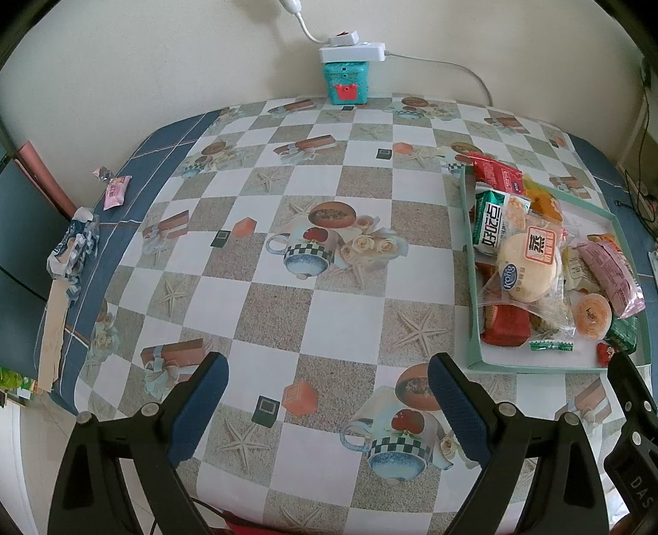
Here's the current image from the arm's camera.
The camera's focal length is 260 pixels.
Operator: Not the pixel distance, the real one: how far is the point at <145, 188> from the pink candy at <114, 194> in cm? Just the number.
Robot: 7.4
Operator: Any idea how far the point at <193, 341> is from the point at <319, 452> in cm? Just the number.
Robot: 16.3
Operator: For this image, determine the depth of the pink candy at <114, 194>. Use cm. Just the number.
Robot: 37.8
